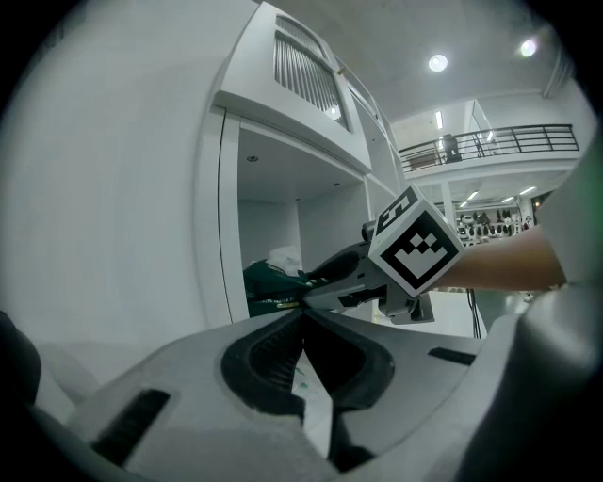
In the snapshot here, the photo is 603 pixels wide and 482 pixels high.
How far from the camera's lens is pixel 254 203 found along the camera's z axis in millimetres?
356

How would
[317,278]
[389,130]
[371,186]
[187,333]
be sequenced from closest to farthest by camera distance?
[187,333] → [317,278] → [371,186] → [389,130]

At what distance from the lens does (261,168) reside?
195mm

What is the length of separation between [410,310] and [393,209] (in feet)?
0.34

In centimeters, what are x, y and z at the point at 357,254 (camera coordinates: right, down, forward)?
(7.6, 2.0, 18.8)

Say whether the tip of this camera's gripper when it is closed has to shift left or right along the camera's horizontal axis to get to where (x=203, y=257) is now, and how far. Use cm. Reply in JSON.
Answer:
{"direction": "left", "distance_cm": 8.0}

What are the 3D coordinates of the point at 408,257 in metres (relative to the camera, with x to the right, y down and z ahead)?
(0.084, 0.014, 0.098)

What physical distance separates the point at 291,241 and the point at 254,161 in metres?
0.28

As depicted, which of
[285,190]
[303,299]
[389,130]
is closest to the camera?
[303,299]

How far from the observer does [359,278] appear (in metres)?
0.15

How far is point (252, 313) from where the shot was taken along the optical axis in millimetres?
188

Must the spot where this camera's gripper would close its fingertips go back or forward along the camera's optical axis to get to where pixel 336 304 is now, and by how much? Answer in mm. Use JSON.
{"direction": "forward", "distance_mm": 57}

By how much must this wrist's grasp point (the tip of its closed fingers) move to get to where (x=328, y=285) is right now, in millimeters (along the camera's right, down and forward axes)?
(24, 4, 63)

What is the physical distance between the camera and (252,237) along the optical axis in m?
0.35

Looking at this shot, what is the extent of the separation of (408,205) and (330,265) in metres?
0.14

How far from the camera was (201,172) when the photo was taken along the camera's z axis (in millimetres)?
89

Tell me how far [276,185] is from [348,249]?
18.7 centimetres

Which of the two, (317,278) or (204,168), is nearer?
(204,168)

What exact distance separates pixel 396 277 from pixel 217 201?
15.6 cm

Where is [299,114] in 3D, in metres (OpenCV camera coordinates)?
(-0.004, -0.151, 0.137)

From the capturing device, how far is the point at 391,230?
0.335 ft

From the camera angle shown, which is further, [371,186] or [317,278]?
[371,186]

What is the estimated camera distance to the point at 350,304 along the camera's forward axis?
16.1 cm

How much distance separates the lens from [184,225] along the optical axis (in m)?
0.08

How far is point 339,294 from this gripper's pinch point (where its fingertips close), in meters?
0.06

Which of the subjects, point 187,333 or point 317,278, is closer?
point 187,333

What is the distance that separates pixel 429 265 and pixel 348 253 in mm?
114
